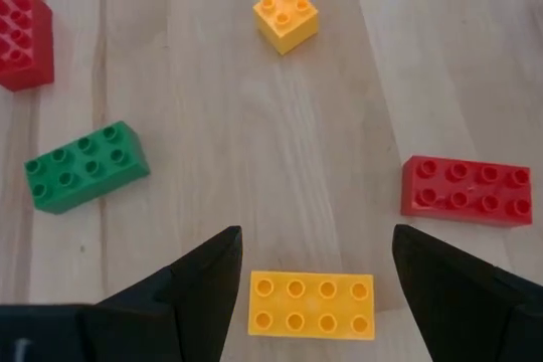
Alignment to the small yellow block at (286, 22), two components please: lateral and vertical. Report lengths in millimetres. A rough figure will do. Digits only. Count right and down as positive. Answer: -9, -79
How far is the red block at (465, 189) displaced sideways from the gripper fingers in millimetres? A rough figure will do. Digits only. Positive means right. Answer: +88
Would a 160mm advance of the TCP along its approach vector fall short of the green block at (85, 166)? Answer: no
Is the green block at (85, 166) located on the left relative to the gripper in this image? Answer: yes
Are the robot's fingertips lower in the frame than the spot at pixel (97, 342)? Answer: no
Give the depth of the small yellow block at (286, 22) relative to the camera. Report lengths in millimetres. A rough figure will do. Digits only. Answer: 205
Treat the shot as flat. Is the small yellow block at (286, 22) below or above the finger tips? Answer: above
